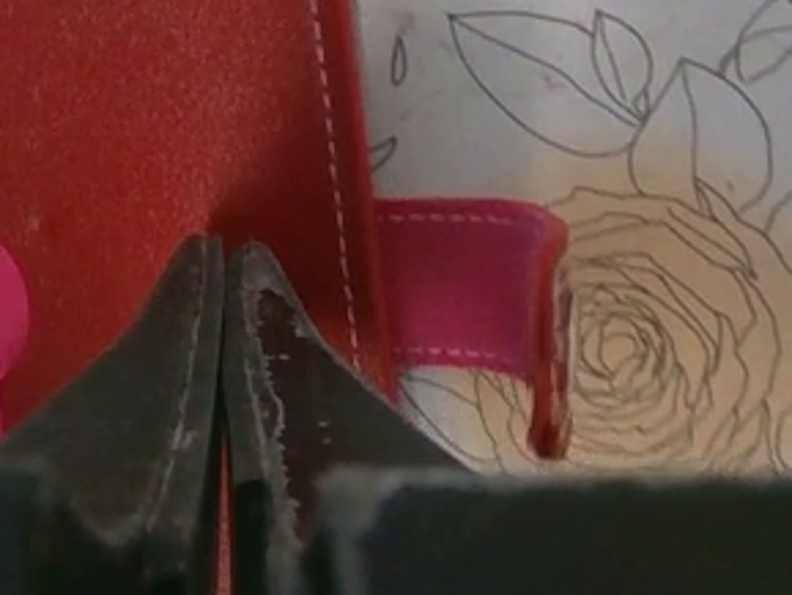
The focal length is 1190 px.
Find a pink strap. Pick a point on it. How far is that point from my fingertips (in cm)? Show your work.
Where the fingertips would meet: pixel (226, 269), depth ≈ 14.9 cm
Pink strap: pixel (475, 308), depth ≈ 14.6 cm
Forward = object depth - fingertip depth = 14.6 - 14.9 = -0.3 cm
Right of the fingertips ≈ 3.1 cm
Down from the fingertips ≈ 0.5 cm
Distance = √(forward² + right² + down²) = √((-0.3)² + 3.1² + 0.5²) = 3.2 cm
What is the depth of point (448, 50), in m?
0.15
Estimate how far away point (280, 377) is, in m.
0.10
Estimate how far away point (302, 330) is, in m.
0.11
